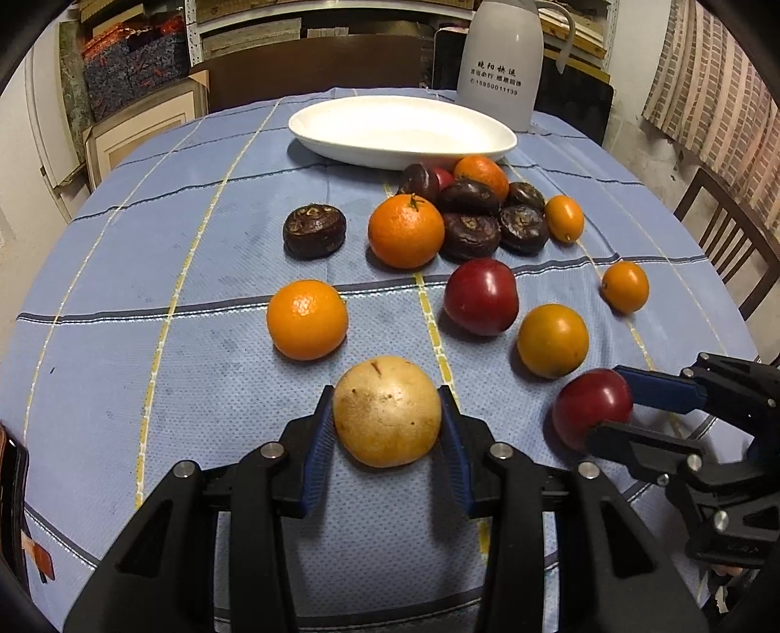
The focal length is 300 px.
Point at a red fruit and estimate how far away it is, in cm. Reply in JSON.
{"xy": [480, 293], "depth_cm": 13.0}
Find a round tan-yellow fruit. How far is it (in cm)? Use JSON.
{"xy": [385, 400], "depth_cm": 9.6}
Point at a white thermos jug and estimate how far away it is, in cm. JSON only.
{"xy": [499, 75], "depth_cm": 32.0}
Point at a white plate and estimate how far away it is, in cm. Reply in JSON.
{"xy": [383, 133], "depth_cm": 31.5}
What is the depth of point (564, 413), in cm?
10.9
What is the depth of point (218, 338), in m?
0.146
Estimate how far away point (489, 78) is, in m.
0.331
